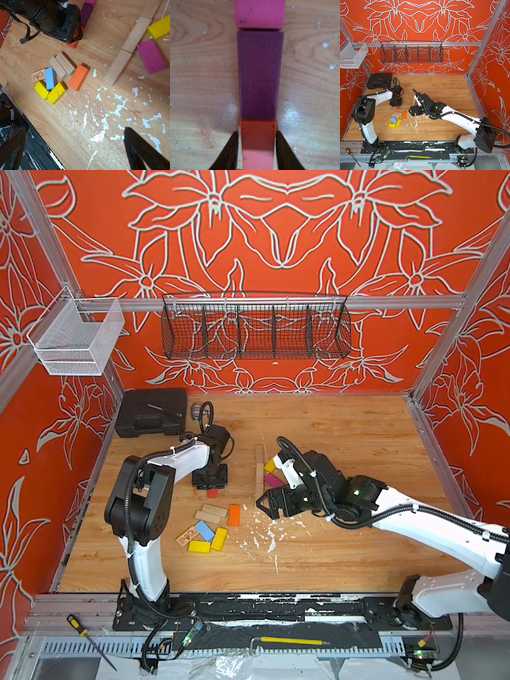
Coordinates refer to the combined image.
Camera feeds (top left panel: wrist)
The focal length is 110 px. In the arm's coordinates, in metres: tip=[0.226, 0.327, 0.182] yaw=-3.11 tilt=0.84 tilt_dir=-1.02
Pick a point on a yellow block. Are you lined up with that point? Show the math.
Yellow block: pixel (169, 24)
Where the gripper would land if lowered straight down: (111, 114)
Offset right in the image ≈ 0.124 m
Offset up in the image ≈ 0.164 m
Image right, in the arm's axes = (cos(yaw), sin(yaw)) = (cos(-3.11), sin(-3.11)) = (-1.000, -0.032)
Image up, in the arm's axes = (-sin(yaw), cos(yaw)) = (0.032, -1.000)
Move = offset right * image right + offset up * image up = 0.124 * (-1.000, -0.032) + 0.164 * (0.032, -1.000) = (-0.119, -0.168) m
Goal = tip + move = (0.226, 0.327) + (-0.119, -0.168) = (0.107, 0.159) m
Distance to move = sqrt((-0.119)^2 + (-0.168)^2) = 0.206 m
Lined up (within 0.02 m)? 0.206 >= 0.02, so no
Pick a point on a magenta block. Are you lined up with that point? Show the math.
Magenta block: pixel (151, 55)
Where the gripper would land if lowered straight down: (111, 114)
Offset right in the image ≈ 0.088 m
Offset up in the image ≈ 0.108 m
Image right, in the arm's axes = (cos(yaw), sin(yaw)) = (cos(-3.11), sin(-3.11)) = (-1.000, -0.032)
Image up, in the arm's axes = (-sin(yaw), cos(yaw)) = (0.032, -1.000)
Move = offset right * image right + offset up * image up = 0.088 * (-1.000, -0.032) + 0.108 * (0.032, -1.000) = (-0.085, -0.111) m
Goal = tip + move = (0.226, 0.327) + (-0.085, -0.111) = (0.141, 0.216) m
Distance to move = sqrt((-0.085)^2 + (-0.111)^2) = 0.140 m
Lined up (within 0.02 m)? 0.140 >= 0.02, so no
